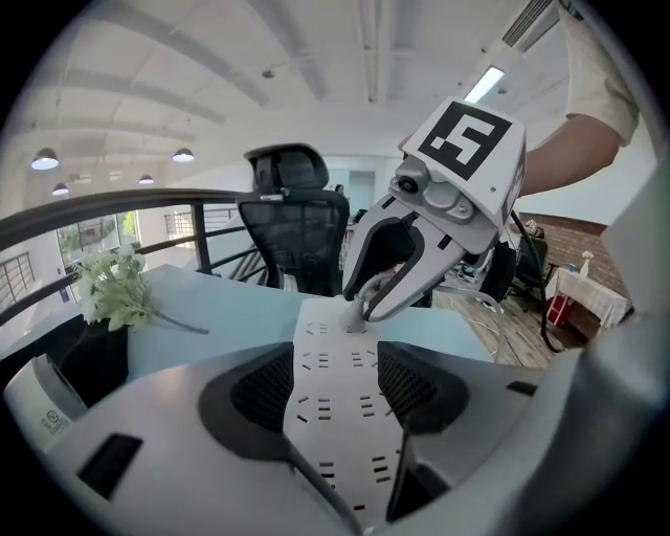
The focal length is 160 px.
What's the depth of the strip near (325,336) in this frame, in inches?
6.1
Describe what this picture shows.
A fisheye view from a gripper shows its jaws around a white power strip on a light blue table, with a second gripper bearing a black-and-white marker holding a white plug-like piece at the strip's far end, and a black office chair, white flowers and a bright room behind.
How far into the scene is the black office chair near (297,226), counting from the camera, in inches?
23.4
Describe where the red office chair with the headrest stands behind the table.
The office chair with the headrest is black, not red, and it stands just behind the table, next to the dark railing.
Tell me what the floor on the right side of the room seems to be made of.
The floor on the right seems to be made of wood or wood-look planks.
